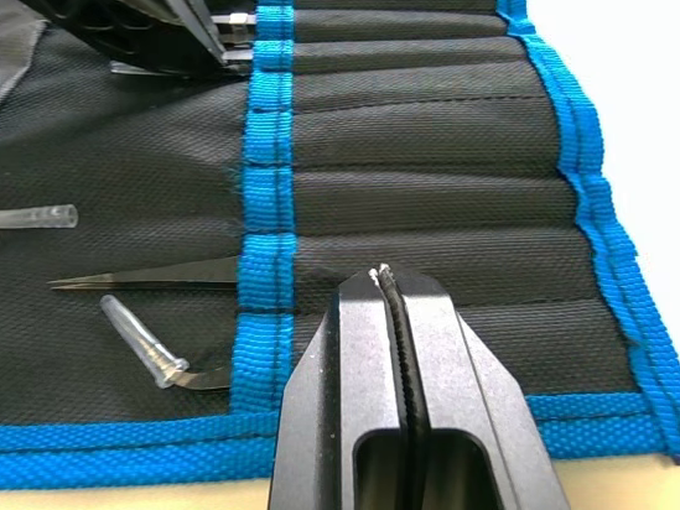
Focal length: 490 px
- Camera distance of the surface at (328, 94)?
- About 13.7 centimetres.
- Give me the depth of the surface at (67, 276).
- About 11.4 centimetres.
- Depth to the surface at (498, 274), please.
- About 11.2 centimetres.
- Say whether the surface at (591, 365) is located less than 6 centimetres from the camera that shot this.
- No.
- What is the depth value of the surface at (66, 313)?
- About 10.9 centimetres.
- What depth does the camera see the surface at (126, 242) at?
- About 11.7 centimetres.
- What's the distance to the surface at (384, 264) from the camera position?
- About 11.2 centimetres.
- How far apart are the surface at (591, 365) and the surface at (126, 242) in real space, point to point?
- About 10.8 centimetres.
